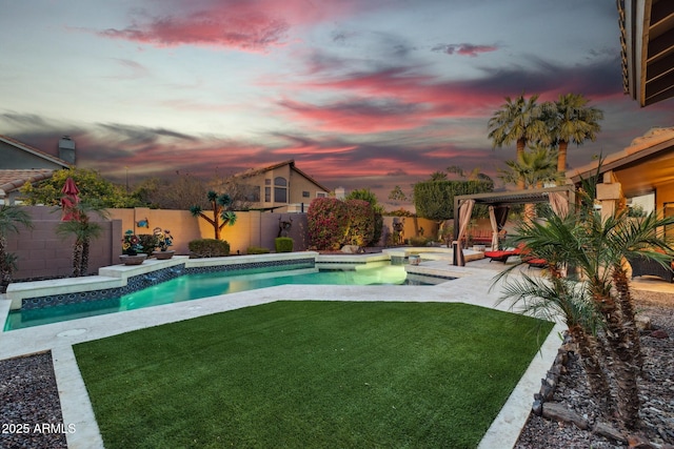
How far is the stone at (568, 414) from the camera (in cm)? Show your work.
Opposite edges: (542, 407), (588, 422)
Real size ≈ 38.6 cm
Size in pixels = √((588 - 542)² + (422 - 407)²) = 48 px
Focal length ≈ 350 px
Depth = focal length · real size / size in pixels = 350 · 38.6 / 48 = 281.5 cm
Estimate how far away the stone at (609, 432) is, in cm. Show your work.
Opposite edges: (592, 427), (627, 440)
Real size ≈ 26.3 cm
Size in pixels = √((627 - 592)² + (440 - 427)²) = 37 px
Depth = focal length · real size / size in pixels = 350 · 26.3 / 37 = 248.8 cm
